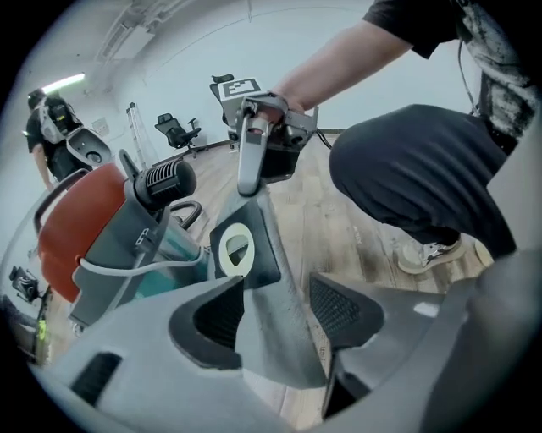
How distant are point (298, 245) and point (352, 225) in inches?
9.07

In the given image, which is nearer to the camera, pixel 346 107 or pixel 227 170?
pixel 227 170

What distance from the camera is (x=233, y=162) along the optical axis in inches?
48.32

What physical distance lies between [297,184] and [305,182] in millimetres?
50

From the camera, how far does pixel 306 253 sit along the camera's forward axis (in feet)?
1.332

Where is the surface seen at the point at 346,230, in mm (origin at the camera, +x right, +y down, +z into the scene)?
(271, 65, 440)

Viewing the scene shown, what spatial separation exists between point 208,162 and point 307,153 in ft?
3.903

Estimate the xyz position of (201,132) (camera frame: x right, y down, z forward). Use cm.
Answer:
(-139.0, -153.8, 197.7)

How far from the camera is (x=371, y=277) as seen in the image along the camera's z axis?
11.78 inches

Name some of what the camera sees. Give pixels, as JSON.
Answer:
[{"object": "bag", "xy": [275, 279]}]

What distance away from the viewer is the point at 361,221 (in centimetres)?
45.5

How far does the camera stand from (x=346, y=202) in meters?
0.544

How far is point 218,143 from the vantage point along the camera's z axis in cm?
210.1

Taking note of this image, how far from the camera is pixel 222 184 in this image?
0.901 metres

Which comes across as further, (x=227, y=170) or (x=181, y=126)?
(x=181, y=126)

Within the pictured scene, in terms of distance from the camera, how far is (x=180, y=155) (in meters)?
2.384

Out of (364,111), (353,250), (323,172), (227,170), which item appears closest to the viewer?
(353,250)

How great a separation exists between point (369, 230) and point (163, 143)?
381.9 cm
